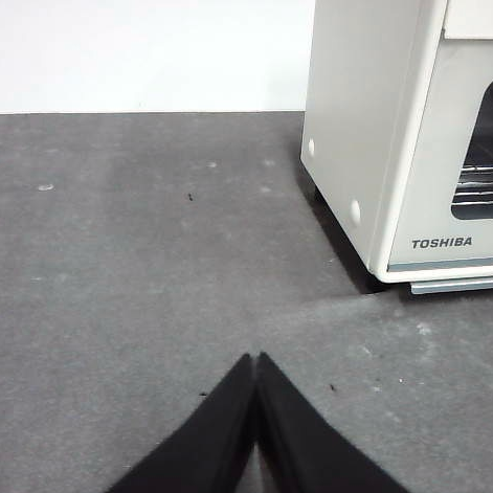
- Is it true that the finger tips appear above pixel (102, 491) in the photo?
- Yes.
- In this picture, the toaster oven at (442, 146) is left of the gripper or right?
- Hmm, right.
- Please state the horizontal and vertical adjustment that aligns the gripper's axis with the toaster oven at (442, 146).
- The gripper should go 0.102 m right and 0.033 m up.
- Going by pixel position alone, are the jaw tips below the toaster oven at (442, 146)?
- Yes.
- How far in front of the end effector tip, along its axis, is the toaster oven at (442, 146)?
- Something like 0.164 m.
